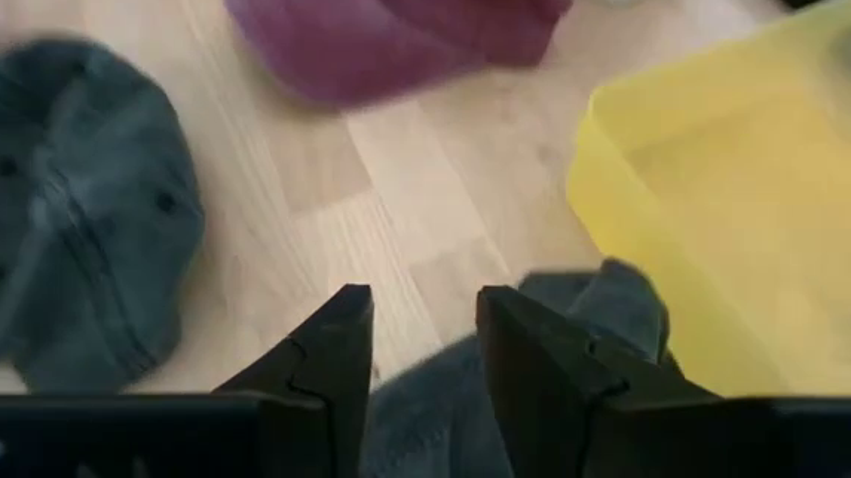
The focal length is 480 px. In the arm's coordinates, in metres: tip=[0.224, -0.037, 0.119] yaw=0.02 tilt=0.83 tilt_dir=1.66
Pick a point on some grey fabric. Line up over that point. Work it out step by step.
Grey fabric: pixel (432, 438)
Going straight down, the gripper lands at: (423, 374)
Gap right in the image ≈ 0.002 m
Gap up in the image ≈ -0.025 m
Image right, in the arm's axes = (cos(yaw), sin(yaw)) = (cos(0.02), sin(0.02)) = (1.000, 0.020)
Image up, in the arm's axes = (-sin(yaw), cos(yaw)) = (-0.020, 1.000)
Move = gap right × image right + gap up × image up = 0.002 × (1.000, 0.020) + (-0.025) × (-0.020, 1.000) = (0.003, -0.025) m
Goal = tip + move = (0.224, -0.037) + (0.003, -0.025) = (0.227, -0.062) m
Distance to move = √(0.003² + (-0.025)²) = 0.025 m
Already lined up (within 0.02 m)? 0.025 ≥ 0.02, so no
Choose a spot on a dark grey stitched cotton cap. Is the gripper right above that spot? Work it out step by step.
Dark grey stitched cotton cap: pixel (54, 215)
Going straight down, the gripper lands at: (423, 374)
Gap right in the image ≈ -0.148 m
Gap up in the image ≈ 0.055 m
Image right, in the arm's axes = (cos(yaw), sin(yaw)) = (cos(0.02), sin(0.02)) = (1.000, 0.020)
Image up, in the arm's axes = (-sin(yaw), cos(yaw)) = (-0.020, 1.000)
Move = gap right × image right + gap up × image up = -0.148 × (1.000, 0.020) + 0.055 × (-0.020, 1.000) = (-0.149, 0.052) m
Goal = tip + move = (0.224, -0.037) + (-0.149, 0.052) = (0.075, 0.015) m
Distance to move = √((-0.149)² + 0.052²) = 0.158 m
Lined up (within 0.02 m)? 0.158 ≥ 0.02, so no
